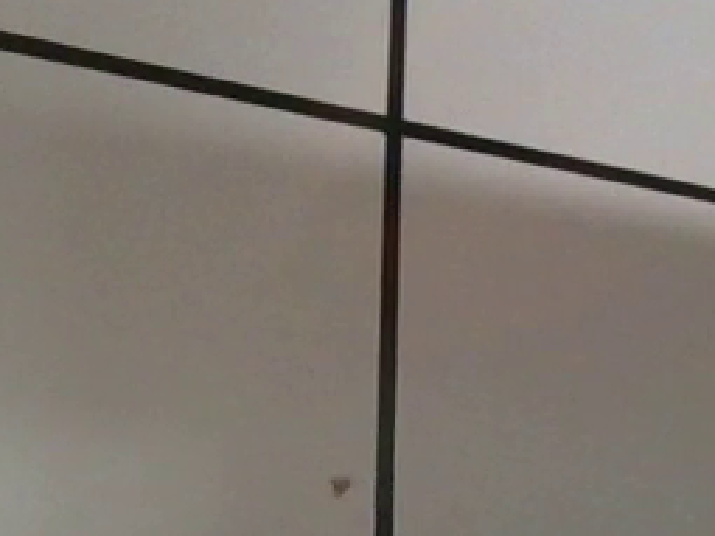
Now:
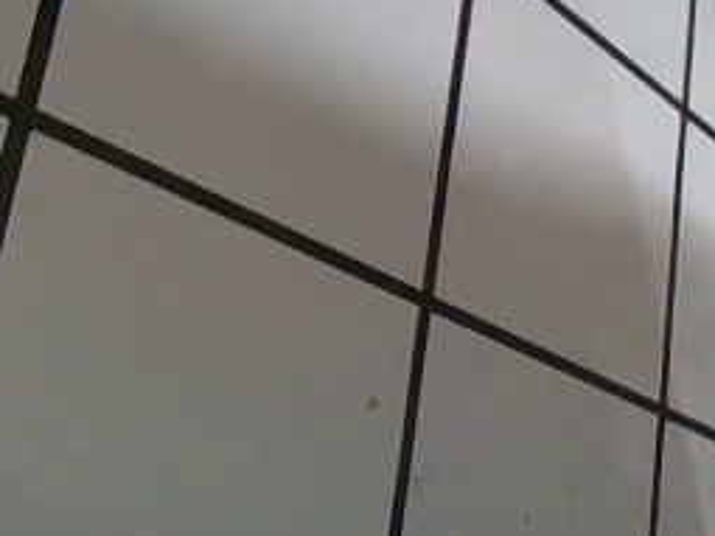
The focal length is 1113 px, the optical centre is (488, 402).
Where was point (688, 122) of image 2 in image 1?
out of view
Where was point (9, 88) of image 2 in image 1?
out of view
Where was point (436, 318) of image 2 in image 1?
out of view
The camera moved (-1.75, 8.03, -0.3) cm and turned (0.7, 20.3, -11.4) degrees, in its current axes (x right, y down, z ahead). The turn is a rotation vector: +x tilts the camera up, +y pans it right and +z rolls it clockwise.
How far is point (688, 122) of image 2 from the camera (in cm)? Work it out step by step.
Match in image 1: out of view, so can't triangulate
Depth ≈ 35.7 cm
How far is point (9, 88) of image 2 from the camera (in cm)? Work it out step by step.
Match in image 1: out of view, so can't triangulate
Depth ≈ 19.0 cm
